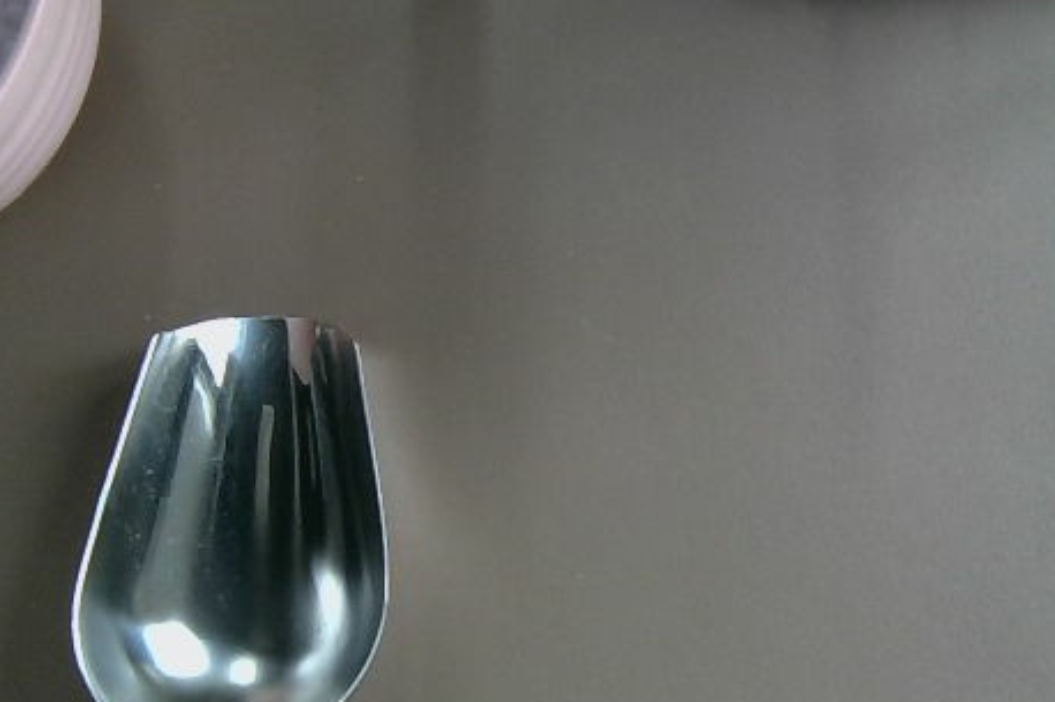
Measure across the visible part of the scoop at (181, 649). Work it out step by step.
True span ≈ 9.1 cm
Endpoints: (72, 620), (350, 694)
Span in pixels = sqrt((350 - 72)^2 + (694 - 620)^2) = 288 px
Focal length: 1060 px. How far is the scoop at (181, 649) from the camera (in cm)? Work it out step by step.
Distance = focal length * true span / span in pixels = 1060 * 9.1 / 288 = 33.5 cm
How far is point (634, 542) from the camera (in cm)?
37.6
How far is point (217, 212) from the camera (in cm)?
38.2
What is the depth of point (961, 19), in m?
0.388
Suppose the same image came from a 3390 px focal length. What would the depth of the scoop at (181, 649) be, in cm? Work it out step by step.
Distance = focal length * true span / span in pixels = 3390 * 9.1 / 288 = 107.1 cm
